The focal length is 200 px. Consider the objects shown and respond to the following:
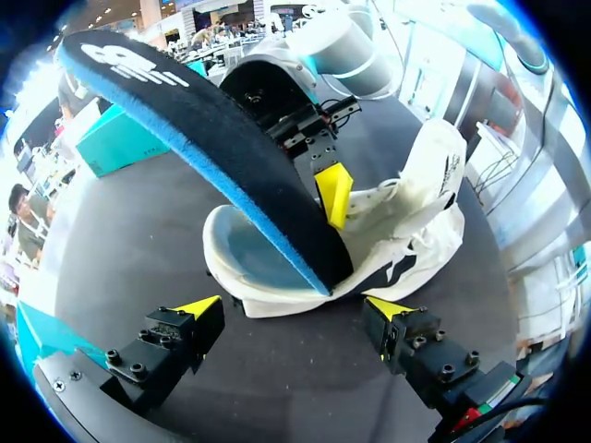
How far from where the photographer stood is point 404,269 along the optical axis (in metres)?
0.160

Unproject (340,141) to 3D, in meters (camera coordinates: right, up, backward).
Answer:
(0.087, 0.158, -0.336)

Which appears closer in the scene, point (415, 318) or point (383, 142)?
point (415, 318)

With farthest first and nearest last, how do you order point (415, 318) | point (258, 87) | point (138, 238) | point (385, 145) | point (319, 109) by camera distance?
point (385, 145), point (138, 238), point (319, 109), point (258, 87), point (415, 318)

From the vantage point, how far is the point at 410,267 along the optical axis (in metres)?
0.160

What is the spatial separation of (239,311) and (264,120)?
0.194 metres

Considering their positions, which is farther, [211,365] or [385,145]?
[385,145]

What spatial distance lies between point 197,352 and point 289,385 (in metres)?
0.138

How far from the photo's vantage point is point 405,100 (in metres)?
2.167

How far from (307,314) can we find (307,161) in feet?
0.753

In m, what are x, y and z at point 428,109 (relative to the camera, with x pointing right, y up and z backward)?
(1.995, 1.739, -2.007)

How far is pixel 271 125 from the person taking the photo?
0.166 m

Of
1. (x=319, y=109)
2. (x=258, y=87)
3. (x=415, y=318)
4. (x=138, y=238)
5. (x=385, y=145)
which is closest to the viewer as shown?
(x=415, y=318)

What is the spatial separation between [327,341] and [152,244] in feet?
0.867

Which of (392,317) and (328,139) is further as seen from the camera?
(328,139)

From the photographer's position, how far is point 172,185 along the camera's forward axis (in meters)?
0.288

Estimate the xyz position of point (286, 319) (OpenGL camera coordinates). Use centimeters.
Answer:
(-0.8, -9.7, -18.7)

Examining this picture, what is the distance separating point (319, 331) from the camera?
18.0cm

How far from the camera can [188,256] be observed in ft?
0.734

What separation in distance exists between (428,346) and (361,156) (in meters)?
0.322

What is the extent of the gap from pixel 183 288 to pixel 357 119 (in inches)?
18.32

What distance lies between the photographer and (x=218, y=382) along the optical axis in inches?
5.78

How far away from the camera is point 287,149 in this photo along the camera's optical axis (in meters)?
0.168
